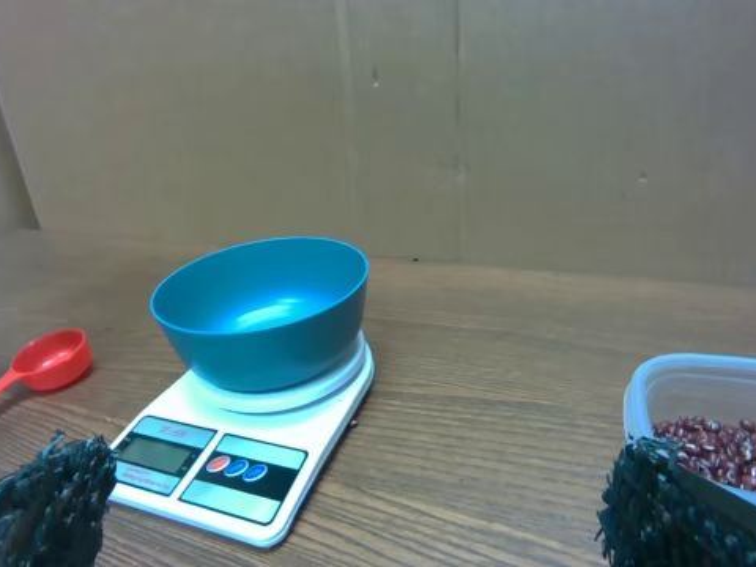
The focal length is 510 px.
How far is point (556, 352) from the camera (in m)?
0.452
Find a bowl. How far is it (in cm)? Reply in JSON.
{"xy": [255, 307], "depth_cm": 47.0}
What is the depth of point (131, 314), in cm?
60.2
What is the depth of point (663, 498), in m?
0.079
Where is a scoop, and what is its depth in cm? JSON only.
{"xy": [49, 367], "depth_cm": 45.1}
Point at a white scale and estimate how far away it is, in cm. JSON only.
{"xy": [224, 451], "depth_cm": 34.6}
